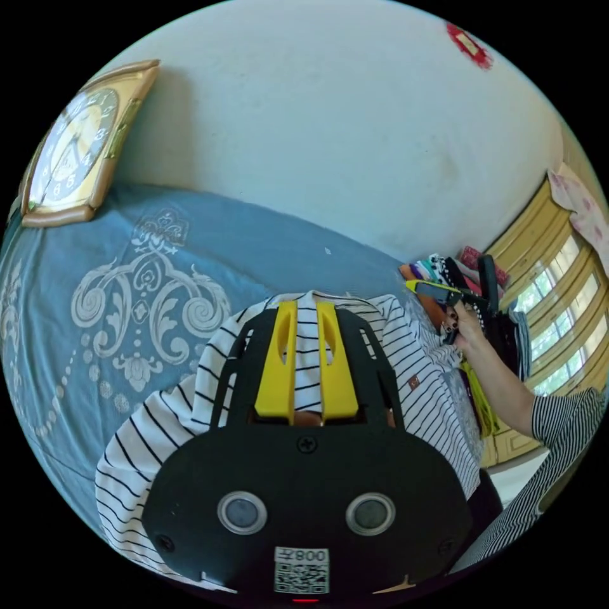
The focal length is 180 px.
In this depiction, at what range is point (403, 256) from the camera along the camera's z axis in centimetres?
108.1

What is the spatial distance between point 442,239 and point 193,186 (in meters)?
1.51

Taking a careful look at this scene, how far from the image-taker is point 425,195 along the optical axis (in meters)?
0.69

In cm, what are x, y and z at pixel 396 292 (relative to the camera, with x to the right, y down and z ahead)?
(39.7, -8.1, 73.4)

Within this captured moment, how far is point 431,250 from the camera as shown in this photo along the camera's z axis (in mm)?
1115

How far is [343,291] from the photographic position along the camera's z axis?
514 millimetres

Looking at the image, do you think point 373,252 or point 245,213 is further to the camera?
point 373,252

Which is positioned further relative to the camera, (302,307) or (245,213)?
(245,213)

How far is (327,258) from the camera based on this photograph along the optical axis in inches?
22.61

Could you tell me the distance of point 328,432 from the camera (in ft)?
0.17

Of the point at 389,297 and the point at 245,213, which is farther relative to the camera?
the point at 389,297

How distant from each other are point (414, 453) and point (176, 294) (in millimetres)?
364

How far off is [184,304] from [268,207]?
502mm

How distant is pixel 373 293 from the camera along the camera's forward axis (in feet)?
2.01

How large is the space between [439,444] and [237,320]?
2.167 feet

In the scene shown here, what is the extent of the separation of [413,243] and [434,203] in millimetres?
308

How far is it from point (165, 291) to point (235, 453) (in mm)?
328

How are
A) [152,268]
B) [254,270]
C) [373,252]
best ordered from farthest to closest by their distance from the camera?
[373,252] > [254,270] > [152,268]

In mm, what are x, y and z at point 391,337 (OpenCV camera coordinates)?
(260, 82, 513)

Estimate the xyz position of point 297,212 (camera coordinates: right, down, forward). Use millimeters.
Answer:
(-39, -391, 649)

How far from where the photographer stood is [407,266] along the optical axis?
924 mm

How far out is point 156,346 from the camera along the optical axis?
0.699ft

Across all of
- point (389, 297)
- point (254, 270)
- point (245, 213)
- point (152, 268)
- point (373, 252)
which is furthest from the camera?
point (373, 252)
